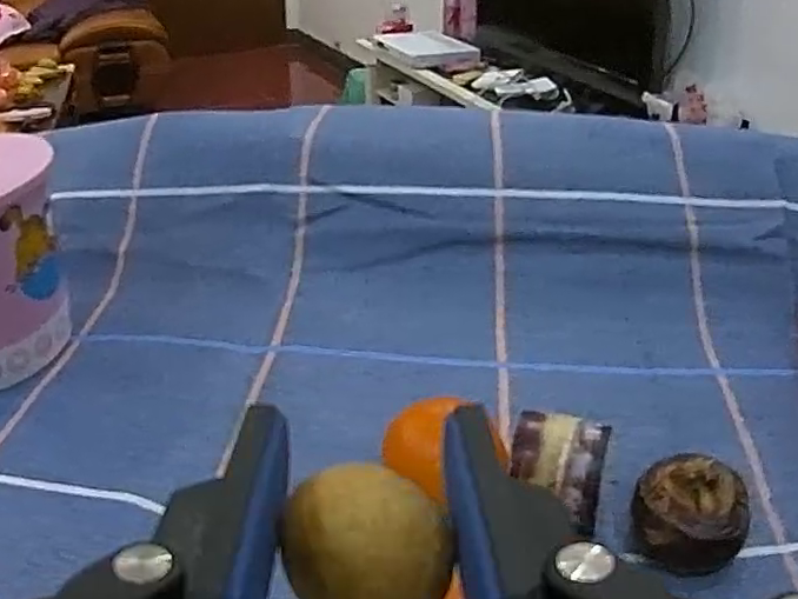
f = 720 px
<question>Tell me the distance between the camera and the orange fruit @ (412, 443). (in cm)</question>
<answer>20.4</answer>
